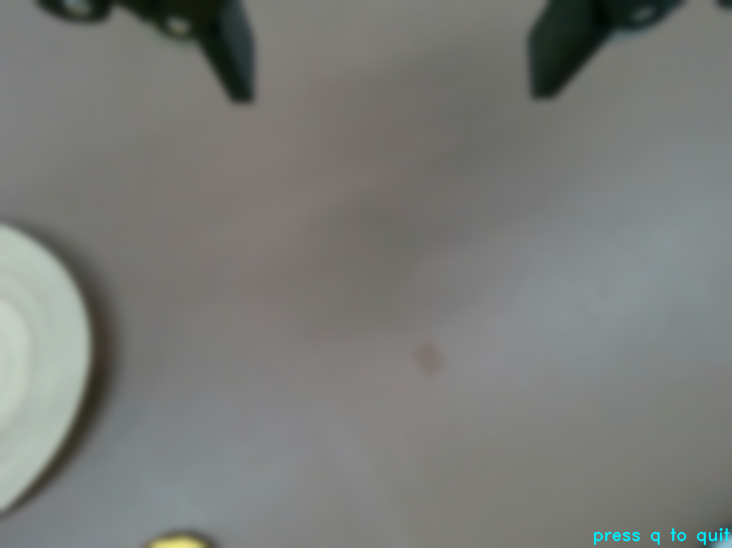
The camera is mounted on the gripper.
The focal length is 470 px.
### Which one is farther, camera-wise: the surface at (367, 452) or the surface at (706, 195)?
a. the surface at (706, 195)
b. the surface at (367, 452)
a

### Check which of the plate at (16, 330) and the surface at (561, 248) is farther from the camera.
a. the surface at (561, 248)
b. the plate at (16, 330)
a

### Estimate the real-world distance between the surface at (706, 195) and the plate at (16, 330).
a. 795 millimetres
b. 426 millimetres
a

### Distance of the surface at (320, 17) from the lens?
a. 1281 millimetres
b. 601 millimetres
b

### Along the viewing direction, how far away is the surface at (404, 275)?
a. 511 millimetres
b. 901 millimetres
a

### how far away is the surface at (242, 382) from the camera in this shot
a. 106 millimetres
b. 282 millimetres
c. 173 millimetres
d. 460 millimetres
d

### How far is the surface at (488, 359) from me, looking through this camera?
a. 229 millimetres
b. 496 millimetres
b

